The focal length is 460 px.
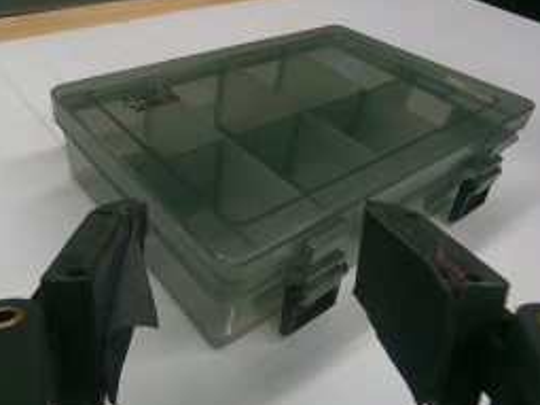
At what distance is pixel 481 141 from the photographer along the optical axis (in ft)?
0.73

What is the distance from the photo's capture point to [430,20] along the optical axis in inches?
20.29

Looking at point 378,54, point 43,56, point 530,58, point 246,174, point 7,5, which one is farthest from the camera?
point 7,5

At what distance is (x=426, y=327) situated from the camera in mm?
80

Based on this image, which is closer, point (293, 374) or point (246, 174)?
point (293, 374)

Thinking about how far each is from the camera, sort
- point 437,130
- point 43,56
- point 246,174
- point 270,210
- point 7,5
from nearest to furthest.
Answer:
point 270,210 → point 246,174 → point 437,130 → point 43,56 → point 7,5

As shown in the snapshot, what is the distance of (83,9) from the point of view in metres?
0.45

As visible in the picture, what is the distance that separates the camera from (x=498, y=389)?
2.84 inches

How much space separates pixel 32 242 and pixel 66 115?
5.7 centimetres

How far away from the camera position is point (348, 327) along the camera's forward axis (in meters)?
0.19

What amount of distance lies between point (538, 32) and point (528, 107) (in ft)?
1.17

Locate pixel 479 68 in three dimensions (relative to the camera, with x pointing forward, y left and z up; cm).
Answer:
(42.8, -17.9, 11.5)

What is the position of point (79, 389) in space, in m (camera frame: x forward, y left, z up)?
(0.070, 0.031, -0.030)

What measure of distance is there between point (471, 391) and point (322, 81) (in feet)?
0.71

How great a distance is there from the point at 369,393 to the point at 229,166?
0.333 ft

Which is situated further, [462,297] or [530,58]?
[530,58]

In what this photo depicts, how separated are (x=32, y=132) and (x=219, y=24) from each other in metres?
0.23

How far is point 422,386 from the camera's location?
0.08 m

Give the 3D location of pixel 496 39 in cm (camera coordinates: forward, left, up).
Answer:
(49.6, -22.3, 16.2)

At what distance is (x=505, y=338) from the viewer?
7.4cm

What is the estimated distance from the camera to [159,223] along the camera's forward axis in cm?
15.5

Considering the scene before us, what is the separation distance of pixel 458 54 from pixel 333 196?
34.3cm
